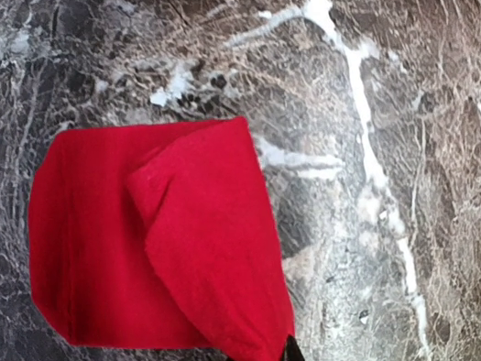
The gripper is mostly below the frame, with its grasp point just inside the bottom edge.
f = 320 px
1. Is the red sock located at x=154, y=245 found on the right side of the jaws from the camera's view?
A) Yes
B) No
B) No
